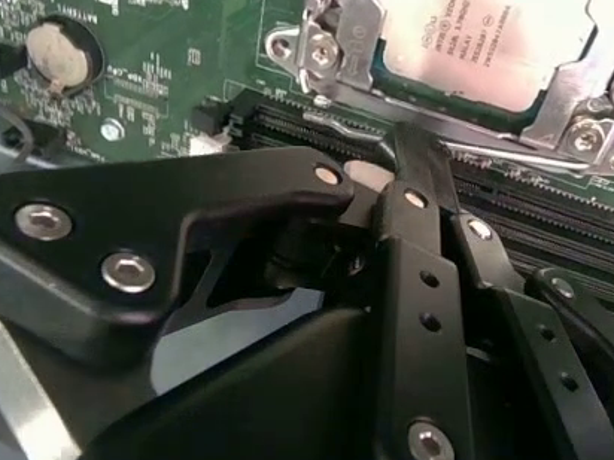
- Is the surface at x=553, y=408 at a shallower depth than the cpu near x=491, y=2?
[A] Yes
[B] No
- A
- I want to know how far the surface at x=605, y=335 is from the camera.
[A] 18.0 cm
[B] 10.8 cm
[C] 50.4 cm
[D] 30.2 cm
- B
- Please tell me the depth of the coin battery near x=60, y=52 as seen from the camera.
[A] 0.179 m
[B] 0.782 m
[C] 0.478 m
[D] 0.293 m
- A
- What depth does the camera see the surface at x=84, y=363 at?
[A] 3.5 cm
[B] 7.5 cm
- B
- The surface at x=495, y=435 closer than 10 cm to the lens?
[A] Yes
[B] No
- A
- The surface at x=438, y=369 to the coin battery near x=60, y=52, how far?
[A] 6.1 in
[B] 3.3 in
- A
